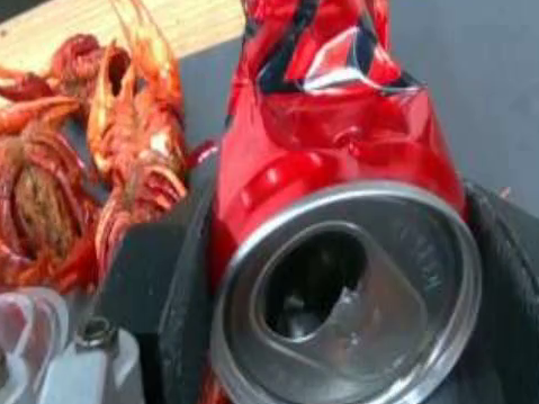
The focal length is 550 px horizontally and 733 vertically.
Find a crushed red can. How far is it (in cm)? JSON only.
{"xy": [347, 261], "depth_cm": 11.1}
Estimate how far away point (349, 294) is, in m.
0.113
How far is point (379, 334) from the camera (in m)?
0.116
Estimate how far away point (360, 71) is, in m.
0.126
